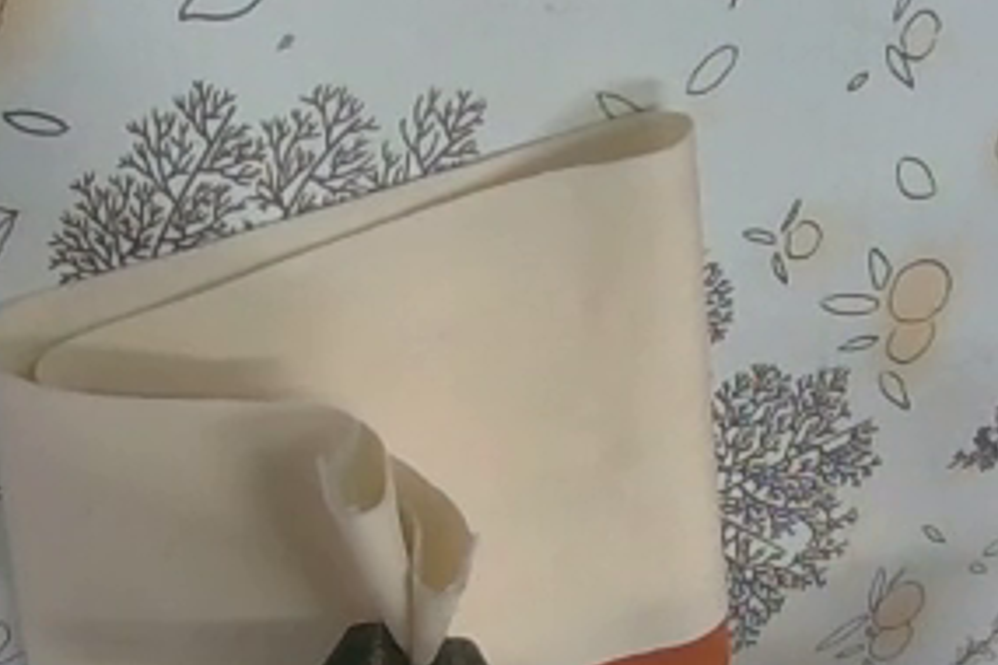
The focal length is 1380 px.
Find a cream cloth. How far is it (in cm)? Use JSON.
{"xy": [260, 432], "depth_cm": 15.0}
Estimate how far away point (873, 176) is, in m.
0.179
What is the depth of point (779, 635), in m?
0.220
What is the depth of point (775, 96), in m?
0.166
